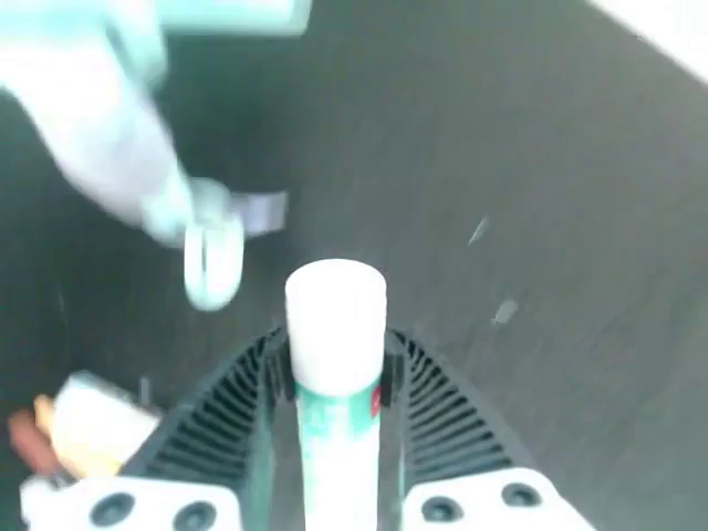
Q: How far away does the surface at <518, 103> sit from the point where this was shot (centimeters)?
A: About 29.5 centimeters.
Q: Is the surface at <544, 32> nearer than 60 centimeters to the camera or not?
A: Yes.
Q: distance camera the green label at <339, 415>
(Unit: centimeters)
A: Roughly 12.0 centimeters from the viewpoint.
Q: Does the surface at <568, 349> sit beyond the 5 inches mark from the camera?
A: Yes.
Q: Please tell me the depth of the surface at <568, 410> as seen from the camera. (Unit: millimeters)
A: 276 millimeters.
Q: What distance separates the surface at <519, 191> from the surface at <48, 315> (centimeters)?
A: They're about 25.7 centimeters apart.
